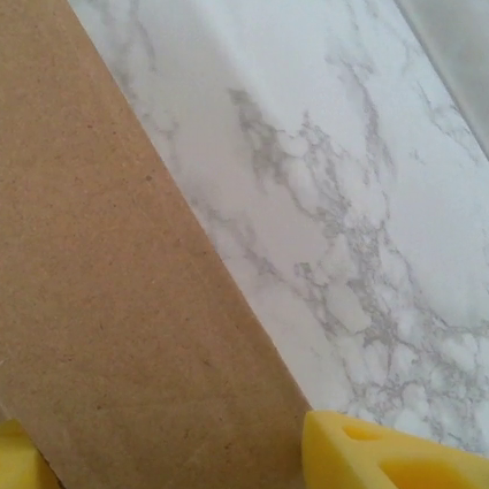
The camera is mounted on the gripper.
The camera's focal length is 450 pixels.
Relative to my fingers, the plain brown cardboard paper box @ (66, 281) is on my left.
